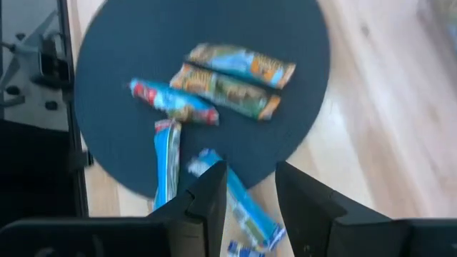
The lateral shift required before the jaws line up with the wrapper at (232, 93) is 0.7 cm to the left.
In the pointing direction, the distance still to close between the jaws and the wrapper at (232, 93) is 18.1 cm.
